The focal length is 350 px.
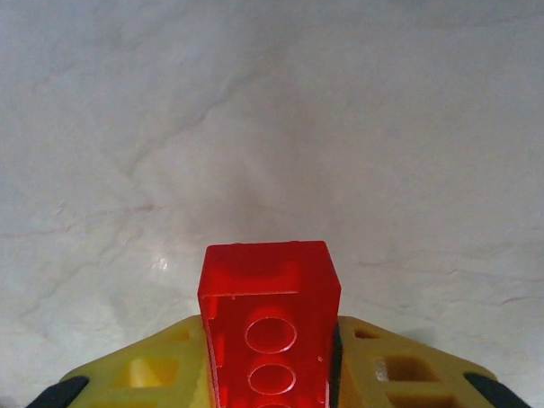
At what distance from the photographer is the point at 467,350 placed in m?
0.18

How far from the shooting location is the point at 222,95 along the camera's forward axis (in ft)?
0.42

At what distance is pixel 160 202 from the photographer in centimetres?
14.3

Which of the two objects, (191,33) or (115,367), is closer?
(115,367)

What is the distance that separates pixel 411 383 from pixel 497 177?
11.7 centimetres

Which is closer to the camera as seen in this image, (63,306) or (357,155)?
(357,155)

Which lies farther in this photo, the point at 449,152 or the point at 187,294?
the point at 187,294

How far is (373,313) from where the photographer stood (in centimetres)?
17.1

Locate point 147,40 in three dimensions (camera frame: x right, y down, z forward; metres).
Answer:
(-0.043, -0.056, 0.119)

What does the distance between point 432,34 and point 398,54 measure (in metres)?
0.01

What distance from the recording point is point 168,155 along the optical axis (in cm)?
13.5

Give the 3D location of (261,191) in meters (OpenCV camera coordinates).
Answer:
(-0.004, -0.005, 0.143)

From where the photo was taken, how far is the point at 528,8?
0.397 feet

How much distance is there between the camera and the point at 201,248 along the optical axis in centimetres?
15.2

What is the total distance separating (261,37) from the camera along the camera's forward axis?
0.396 feet

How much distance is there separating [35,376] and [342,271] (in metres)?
0.16

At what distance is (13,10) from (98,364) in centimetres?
11.7

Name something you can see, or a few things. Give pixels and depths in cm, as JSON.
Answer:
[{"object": "red brick", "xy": [268, 333], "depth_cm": 8.0}]
